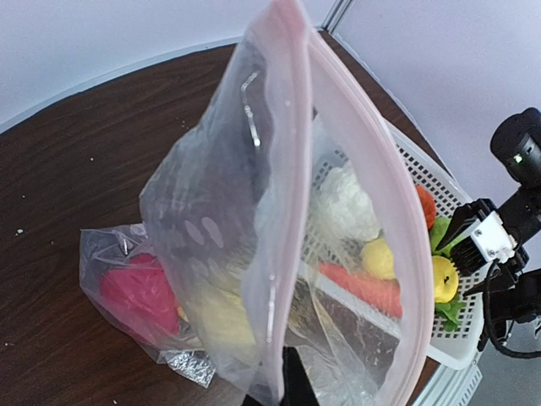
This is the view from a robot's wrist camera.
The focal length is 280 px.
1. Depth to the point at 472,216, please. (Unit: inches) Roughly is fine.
11 in
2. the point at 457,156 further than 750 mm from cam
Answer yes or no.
no
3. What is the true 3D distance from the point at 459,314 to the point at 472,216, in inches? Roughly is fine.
6 in
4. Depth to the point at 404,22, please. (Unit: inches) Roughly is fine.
20 in
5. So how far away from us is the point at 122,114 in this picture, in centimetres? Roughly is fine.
36 cm
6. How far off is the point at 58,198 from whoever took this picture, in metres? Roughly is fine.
0.29 m
